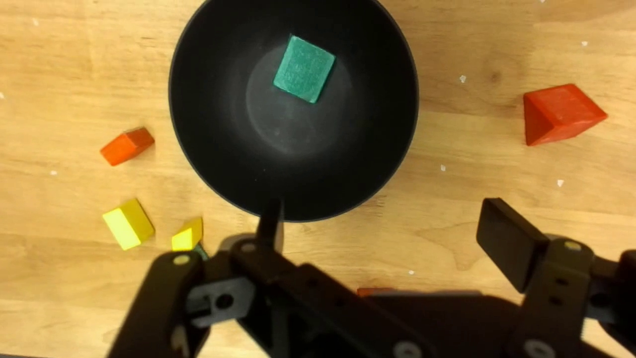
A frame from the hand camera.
(1) the orange-red block @ (127, 146) how wide
I need it in inches. Just the number.
Solution: 0.8
(2) How far does the red wedge @ (560, 112) sit from the yellow block @ (129, 223), in inches? Just the number.
Solution: 14.3
(3) Estimate how far the bowl @ (293, 134) lies from the orange-red block @ (127, 146) in the physical scene. I need it in inches. Just the number.
Solution: 5.3
(4) Find the depth of the bowl @ (293, 134). I need it in inches. Just the number.
Solution: 12.4
